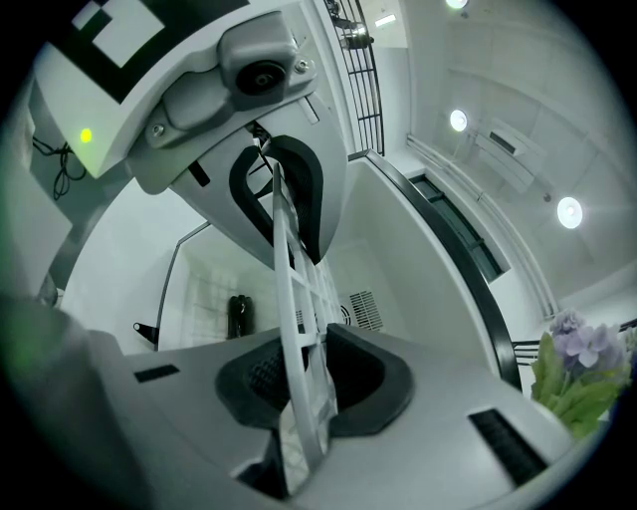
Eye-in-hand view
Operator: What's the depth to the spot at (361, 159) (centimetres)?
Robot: 20.9 centimetres
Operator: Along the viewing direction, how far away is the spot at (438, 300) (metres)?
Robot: 0.124 metres
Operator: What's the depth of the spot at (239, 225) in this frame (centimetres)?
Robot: 7.8 centimetres
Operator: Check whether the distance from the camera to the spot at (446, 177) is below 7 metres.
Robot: yes
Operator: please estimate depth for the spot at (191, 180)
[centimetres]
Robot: 5.9 centimetres
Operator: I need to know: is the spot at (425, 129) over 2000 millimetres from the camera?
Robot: yes
